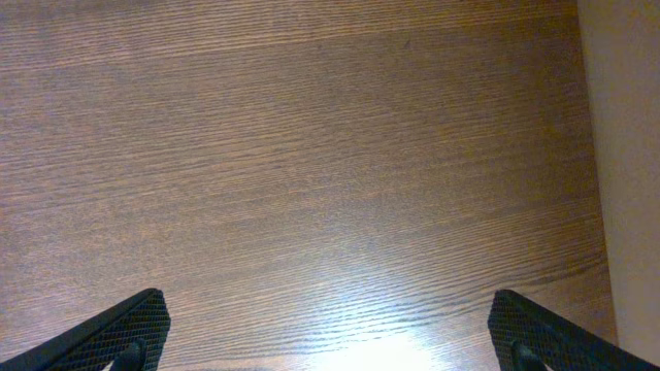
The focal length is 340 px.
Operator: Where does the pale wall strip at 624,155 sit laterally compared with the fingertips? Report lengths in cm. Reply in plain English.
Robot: Laterally, the pale wall strip at 624,155 lies away from the gripper tips by 28.9 cm to the right.
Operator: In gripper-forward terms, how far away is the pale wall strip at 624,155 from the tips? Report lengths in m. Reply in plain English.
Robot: Looking down the gripper's axis, the fingertips are behind the pale wall strip at 624,155 by 0.237 m.
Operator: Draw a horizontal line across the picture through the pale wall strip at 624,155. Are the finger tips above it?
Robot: No.
